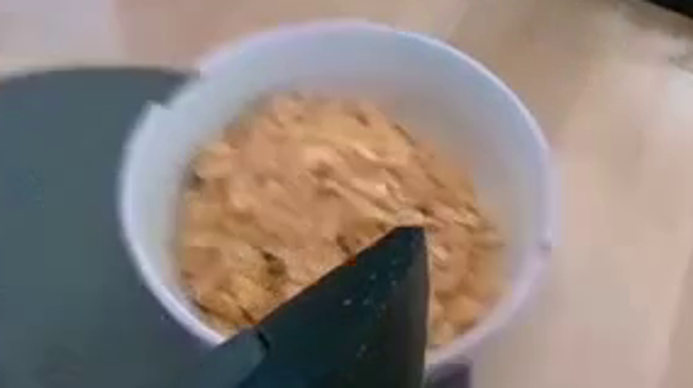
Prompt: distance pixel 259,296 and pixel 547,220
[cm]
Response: approx. 12.9 cm

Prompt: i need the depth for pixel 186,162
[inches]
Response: approx. 15.0 in

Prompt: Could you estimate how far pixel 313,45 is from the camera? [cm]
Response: approx. 40.9 cm

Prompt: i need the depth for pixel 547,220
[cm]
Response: approx. 34.3 cm

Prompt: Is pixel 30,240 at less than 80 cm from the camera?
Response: yes

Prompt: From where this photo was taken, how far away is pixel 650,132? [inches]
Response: approx. 19.5 in

